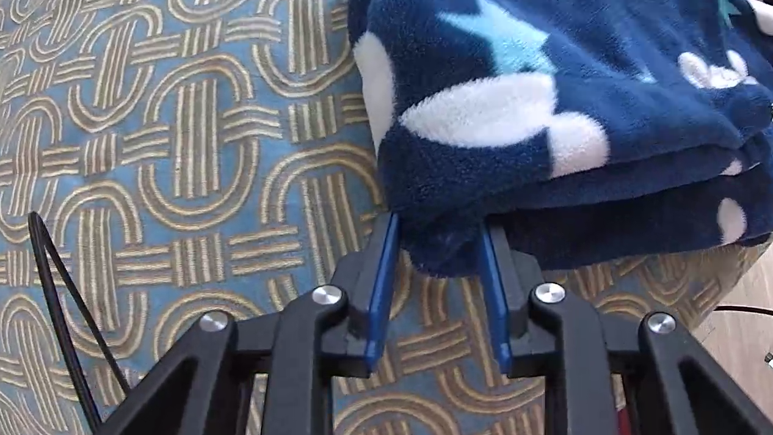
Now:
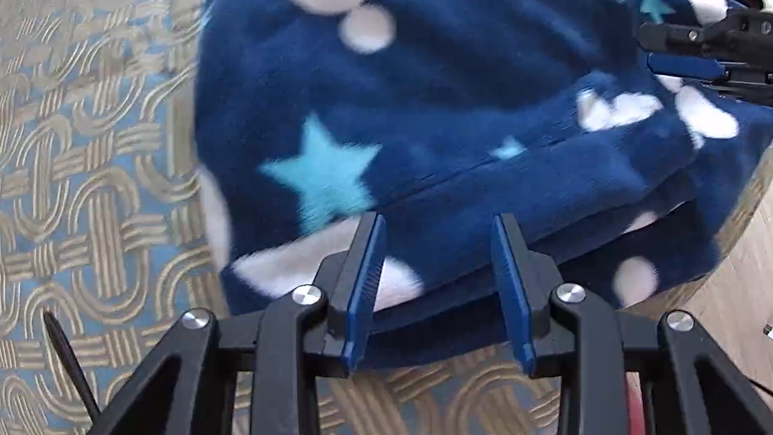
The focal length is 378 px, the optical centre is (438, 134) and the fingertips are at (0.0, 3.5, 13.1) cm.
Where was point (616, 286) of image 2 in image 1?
[719, 220]
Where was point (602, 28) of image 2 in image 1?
[698, 7]
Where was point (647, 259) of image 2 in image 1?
[738, 203]
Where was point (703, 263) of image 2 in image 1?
out of view
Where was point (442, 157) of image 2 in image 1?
[599, 62]
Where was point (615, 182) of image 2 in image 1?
[722, 124]
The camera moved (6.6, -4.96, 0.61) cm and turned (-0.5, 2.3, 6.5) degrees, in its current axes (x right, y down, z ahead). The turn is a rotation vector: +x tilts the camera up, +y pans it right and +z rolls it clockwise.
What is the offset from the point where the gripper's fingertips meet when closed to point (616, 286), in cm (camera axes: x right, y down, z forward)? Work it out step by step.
Match in image 1: (719, 220)
Lens distortion: too large to triangulate
Estimated depth ~ 17.8 cm
Right of the camera ~ 9.7 cm
Down from the camera ~ 8.3 cm
From the fingertips = (right, down, depth) - fingertips = (9.7, 8.3, 17.8) - (0.0, 3.5, 13.1) = (9.7, 4.8, 4.7) cm
Between the fingers? no
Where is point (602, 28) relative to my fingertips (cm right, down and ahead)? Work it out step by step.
Match in image 1: (698, 7)
Lens distortion: too large to triangulate
Estimated depth ~ 25.3 cm
Right of the camera ~ 12.2 cm
Down from the camera ~ -7.9 cm
From the fingertips = (right, down, depth) - fingertips = (12.2, -7.9, 25.3) - (0.0, 3.5, 13.1) = (12.2, -11.4, 12.2) cm
Between the fingers? no
